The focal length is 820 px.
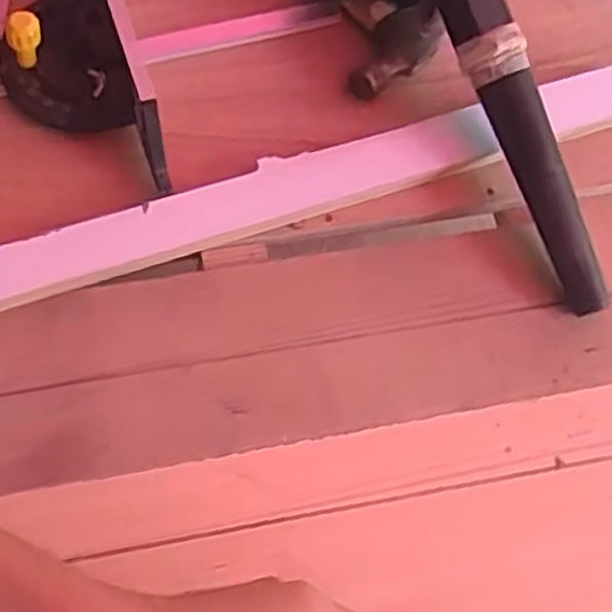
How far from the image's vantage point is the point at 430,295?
2.122 feet

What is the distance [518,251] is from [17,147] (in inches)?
16.03

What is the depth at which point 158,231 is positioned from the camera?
0.61 m

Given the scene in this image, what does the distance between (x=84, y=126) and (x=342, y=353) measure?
268mm

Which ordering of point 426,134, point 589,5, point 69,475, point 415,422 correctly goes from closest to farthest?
point 69,475 < point 415,422 < point 426,134 < point 589,5

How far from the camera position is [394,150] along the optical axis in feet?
2.18

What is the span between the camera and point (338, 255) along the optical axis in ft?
2.10

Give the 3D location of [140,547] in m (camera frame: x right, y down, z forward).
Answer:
(-0.109, 0.157, 0.546)

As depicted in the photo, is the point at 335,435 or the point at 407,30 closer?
the point at 335,435

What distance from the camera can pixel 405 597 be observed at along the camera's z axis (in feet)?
1.87

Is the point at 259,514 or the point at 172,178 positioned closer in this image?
the point at 259,514

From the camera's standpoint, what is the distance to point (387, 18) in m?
0.71

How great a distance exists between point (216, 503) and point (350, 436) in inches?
4.14

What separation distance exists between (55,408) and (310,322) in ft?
0.64

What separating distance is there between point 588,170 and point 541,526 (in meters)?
0.29

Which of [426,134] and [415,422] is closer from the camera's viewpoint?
[415,422]

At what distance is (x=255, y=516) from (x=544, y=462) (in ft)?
0.68

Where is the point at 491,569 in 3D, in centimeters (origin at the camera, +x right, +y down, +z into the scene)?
(11.9, 17.2, 58.8)

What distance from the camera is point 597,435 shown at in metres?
0.63

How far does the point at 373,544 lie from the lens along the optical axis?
57.9 centimetres

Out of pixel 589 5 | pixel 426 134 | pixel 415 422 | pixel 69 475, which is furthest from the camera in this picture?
pixel 589 5

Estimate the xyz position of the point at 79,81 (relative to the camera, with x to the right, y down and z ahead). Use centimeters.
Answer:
(-17.7, -17.6, 61.6)

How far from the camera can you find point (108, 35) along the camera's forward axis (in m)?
0.62
